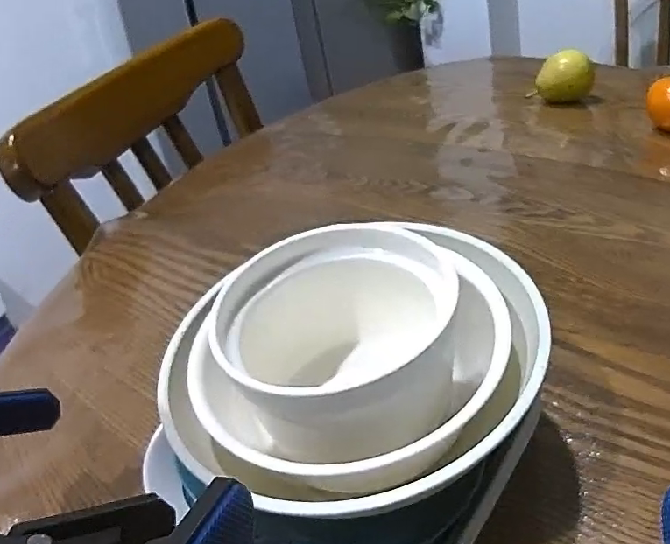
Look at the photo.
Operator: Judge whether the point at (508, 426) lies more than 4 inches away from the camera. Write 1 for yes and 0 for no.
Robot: 1
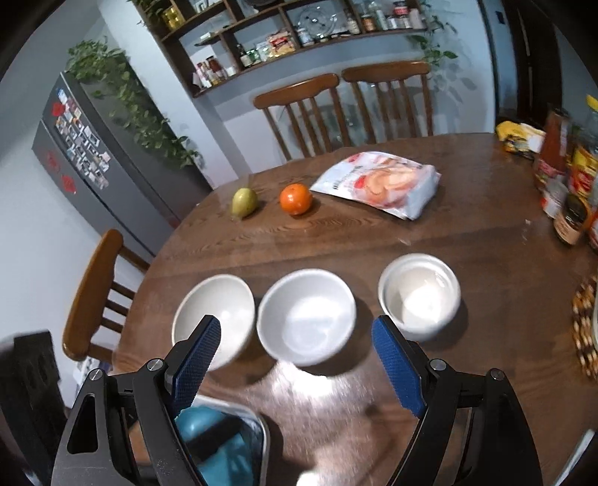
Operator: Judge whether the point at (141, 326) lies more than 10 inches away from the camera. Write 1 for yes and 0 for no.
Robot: 1
